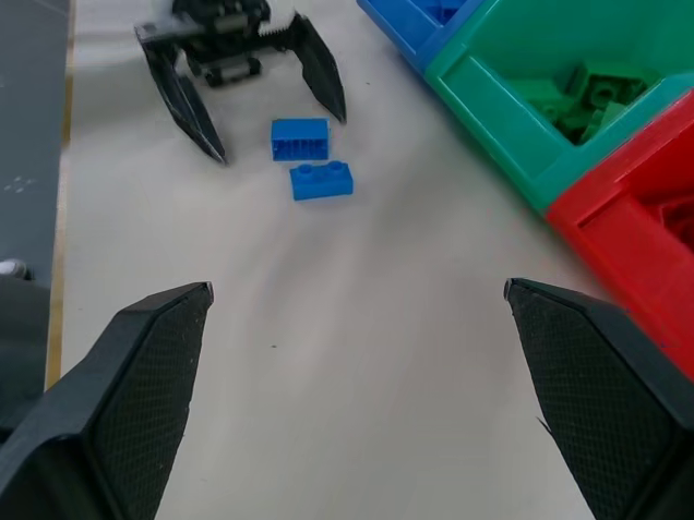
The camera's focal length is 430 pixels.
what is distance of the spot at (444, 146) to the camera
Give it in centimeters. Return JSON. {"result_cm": 26.6}
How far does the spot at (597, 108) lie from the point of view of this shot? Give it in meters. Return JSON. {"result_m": 0.256}
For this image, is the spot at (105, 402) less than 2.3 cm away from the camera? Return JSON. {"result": false}
